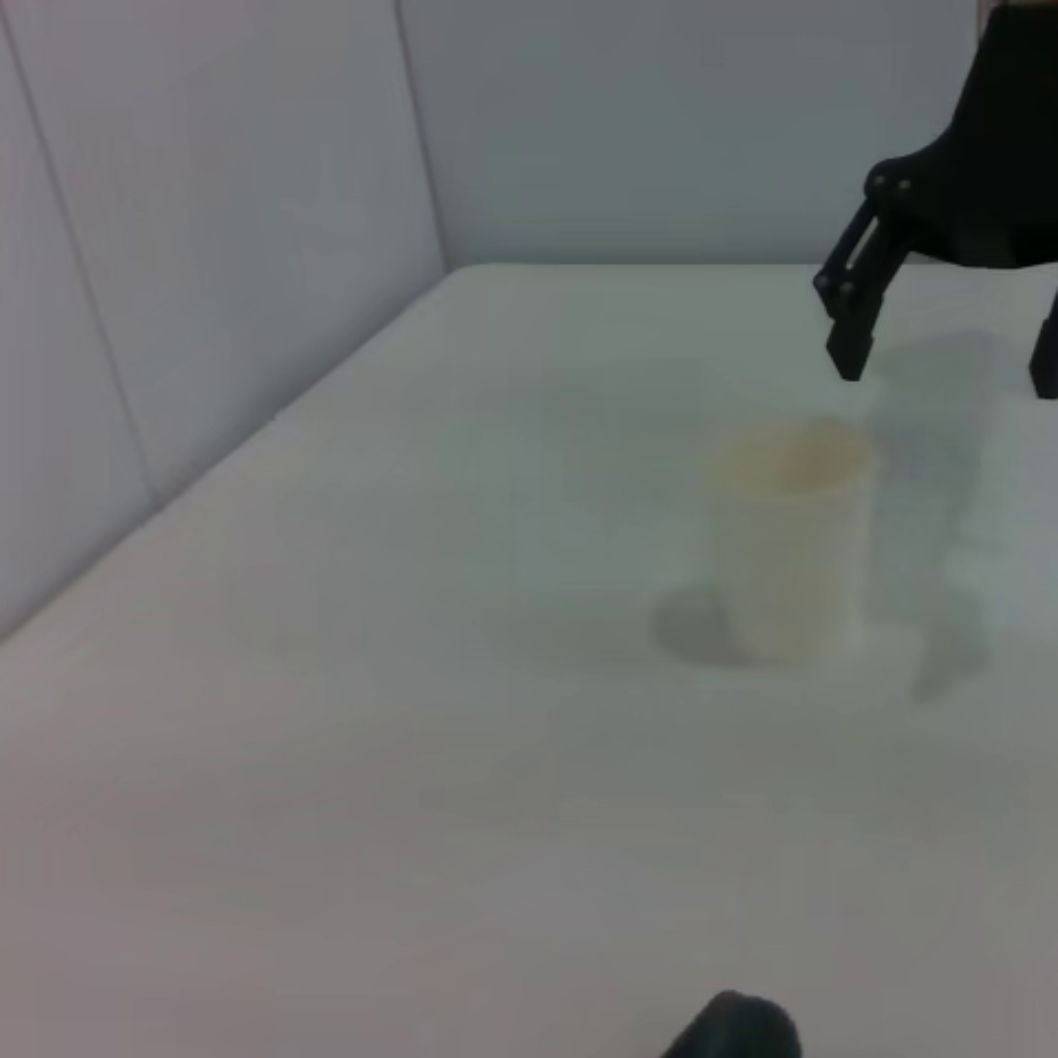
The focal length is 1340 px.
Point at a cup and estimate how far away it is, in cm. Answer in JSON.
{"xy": [787, 538], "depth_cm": 48.1}
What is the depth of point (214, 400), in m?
0.73
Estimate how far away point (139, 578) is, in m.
0.62
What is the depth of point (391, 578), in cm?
60.4
